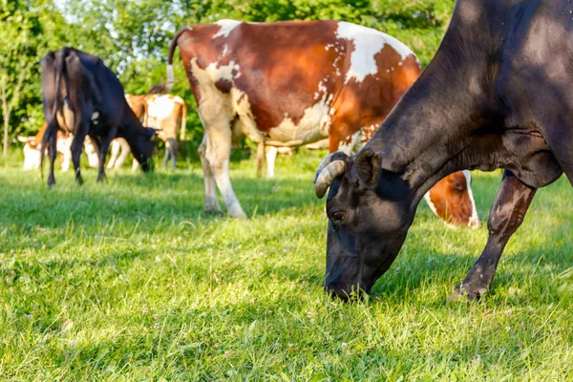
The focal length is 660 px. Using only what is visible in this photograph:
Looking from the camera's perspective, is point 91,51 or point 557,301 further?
point 91,51

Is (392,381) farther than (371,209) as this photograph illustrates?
No

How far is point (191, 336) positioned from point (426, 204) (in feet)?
21.7

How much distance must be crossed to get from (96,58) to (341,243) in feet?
30.1

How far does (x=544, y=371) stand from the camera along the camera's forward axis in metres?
2.61

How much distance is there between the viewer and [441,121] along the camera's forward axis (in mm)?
3670

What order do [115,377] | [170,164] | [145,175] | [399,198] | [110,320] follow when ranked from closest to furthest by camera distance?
[115,377]
[110,320]
[399,198]
[145,175]
[170,164]

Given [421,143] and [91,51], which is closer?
[421,143]

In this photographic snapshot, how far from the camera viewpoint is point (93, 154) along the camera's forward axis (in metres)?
19.2

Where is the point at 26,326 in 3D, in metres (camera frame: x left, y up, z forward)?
(1.20, -0.62, 3.05)

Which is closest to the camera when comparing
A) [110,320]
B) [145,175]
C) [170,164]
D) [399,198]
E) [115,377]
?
[115,377]

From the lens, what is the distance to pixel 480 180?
50.0ft

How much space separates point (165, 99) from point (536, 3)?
725 inches

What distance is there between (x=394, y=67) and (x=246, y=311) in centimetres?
427

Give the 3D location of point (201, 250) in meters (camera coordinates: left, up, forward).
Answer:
(0.64, -0.45, 5.03)

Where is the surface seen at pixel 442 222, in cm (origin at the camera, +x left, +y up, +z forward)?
(-167, -33, 705)

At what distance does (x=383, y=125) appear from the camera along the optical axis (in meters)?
3.85

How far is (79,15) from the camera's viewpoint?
77.4ft

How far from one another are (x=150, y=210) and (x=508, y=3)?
189 inches

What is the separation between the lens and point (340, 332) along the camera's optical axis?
3121mm

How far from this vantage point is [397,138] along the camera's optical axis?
147 inches

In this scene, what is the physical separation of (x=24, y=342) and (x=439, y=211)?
4.77 m

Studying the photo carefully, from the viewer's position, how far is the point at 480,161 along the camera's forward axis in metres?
3.78
